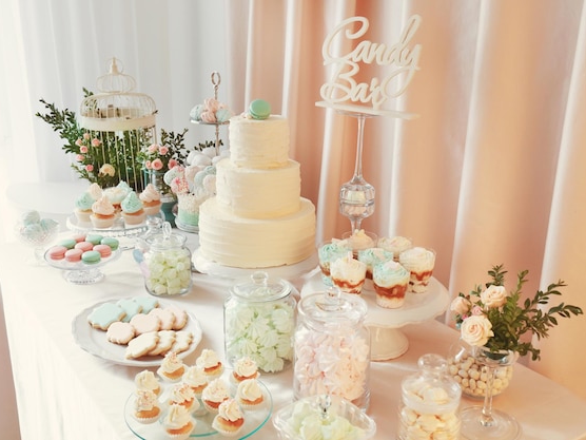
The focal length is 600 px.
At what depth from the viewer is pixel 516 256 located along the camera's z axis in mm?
1285

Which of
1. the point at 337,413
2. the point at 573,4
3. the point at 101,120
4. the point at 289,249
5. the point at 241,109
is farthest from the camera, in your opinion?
the point at 241,109

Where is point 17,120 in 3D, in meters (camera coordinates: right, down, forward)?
(-1.05, -0.38, 2.28)

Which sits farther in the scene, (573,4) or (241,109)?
(241,109)

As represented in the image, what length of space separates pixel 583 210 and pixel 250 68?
1153 mm

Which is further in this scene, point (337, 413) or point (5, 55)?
point (5, 55)

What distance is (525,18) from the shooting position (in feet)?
3.79

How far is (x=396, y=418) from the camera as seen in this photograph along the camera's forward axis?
3.36 feet

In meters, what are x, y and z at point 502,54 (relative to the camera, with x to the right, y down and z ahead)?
(0.41, -0.32, 1.18)

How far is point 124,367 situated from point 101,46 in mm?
1614

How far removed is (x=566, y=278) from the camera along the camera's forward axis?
112 cm

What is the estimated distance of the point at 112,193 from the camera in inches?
67.5

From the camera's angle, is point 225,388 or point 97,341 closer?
point 225,388

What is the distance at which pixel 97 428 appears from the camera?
3.46 feet

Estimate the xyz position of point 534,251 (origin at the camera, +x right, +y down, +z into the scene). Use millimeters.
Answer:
(509, 67, 1266)

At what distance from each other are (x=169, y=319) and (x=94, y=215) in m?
0.52

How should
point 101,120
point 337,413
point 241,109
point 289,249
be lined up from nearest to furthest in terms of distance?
1. point 337,413
2. point 289,249
3. point 101,120
4. point 241,109

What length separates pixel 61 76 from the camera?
2288 millimetres

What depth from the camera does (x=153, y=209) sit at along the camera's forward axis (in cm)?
176

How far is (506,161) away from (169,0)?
71.7 inches

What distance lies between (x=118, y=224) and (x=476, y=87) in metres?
1.02

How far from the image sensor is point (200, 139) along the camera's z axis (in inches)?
105

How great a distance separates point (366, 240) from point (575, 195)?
0.41m
